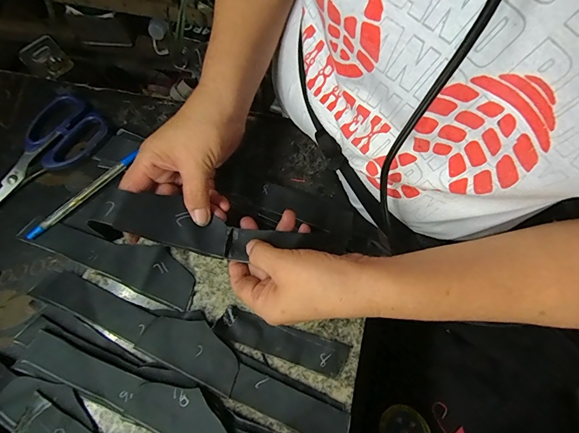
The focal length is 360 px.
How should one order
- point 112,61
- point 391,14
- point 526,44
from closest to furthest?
point 526,44, point 391,14, point 112,61

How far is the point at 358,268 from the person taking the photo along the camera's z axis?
0.256 metres

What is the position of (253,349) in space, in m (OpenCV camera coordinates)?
(-0.032, 0.118, 0.318)

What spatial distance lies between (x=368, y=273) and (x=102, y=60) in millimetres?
1210

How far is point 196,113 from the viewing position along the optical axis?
11.46 inches

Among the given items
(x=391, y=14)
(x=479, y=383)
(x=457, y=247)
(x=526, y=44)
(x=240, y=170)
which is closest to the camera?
(x=526, y=44)

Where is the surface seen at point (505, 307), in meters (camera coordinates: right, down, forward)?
(0.145, 0.061, 0.240)

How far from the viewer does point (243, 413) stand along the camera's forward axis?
0.992 ft

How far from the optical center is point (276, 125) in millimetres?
406

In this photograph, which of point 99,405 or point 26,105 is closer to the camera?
point 99,405

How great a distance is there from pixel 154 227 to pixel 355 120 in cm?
18.6

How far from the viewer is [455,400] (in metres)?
0.475

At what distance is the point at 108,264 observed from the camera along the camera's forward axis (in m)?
0.341

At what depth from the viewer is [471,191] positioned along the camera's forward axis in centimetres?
23.5

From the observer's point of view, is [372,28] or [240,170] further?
[240,170]

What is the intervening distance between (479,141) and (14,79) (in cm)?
49.0

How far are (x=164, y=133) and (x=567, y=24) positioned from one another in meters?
0.264

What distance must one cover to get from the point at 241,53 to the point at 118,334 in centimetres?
26.8

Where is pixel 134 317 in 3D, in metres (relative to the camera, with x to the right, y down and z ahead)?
(-0.139, 0.091, 0.321)

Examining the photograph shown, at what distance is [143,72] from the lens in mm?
1291

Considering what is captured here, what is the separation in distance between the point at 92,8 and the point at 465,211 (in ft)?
3.447

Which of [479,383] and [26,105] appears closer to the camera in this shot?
[26,105]

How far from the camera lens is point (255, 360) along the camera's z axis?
312 mm
